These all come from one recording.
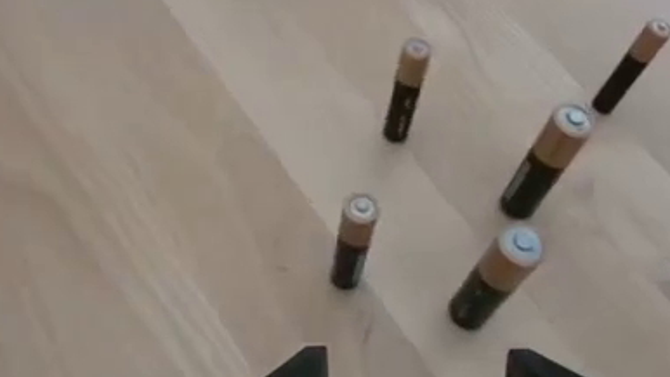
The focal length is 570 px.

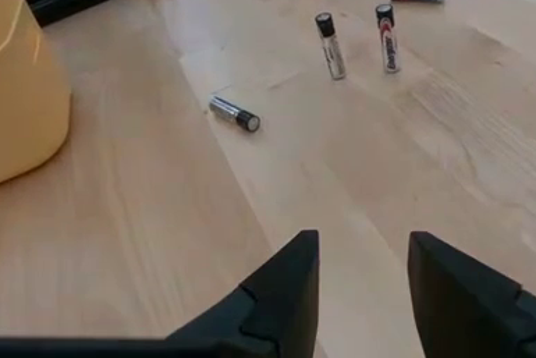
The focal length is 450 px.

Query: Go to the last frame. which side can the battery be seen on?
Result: right
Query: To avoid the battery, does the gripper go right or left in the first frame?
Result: left
